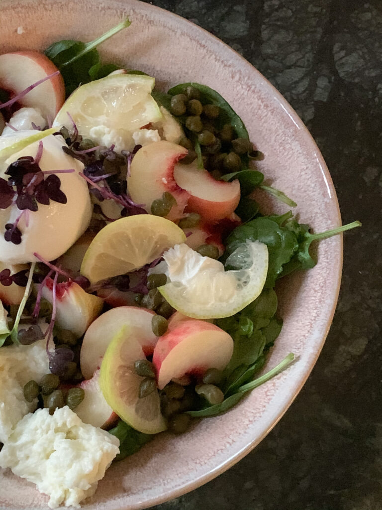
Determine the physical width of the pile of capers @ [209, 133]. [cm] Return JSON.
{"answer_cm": 3.2}
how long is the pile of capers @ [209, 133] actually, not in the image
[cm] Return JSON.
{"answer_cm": 5.3}
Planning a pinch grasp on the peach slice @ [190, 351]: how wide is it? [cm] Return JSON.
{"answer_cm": 3.9}
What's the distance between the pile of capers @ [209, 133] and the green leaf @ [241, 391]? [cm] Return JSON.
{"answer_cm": 13.7}
